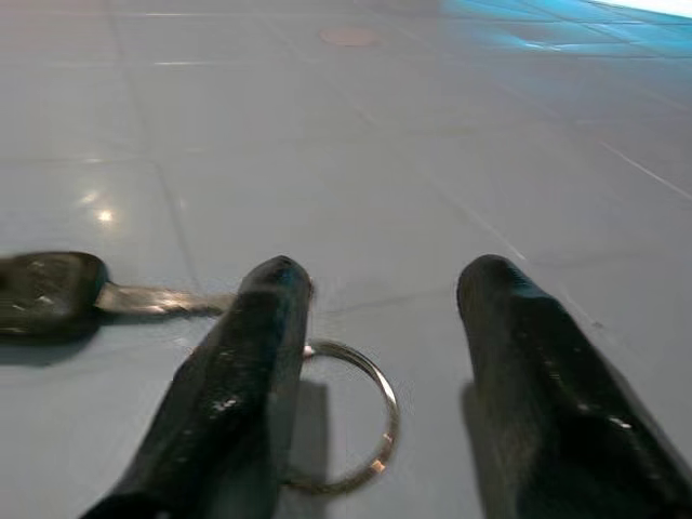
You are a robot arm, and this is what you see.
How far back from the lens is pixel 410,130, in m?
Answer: roughly 0.253 m
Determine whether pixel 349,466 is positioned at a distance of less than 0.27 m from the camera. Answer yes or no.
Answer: yes
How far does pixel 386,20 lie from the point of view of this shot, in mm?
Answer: roughly 428 mm
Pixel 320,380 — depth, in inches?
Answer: roughly 5.0 in
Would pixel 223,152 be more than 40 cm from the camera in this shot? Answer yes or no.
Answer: no
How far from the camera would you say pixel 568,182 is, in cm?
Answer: roughly 22.8 cm
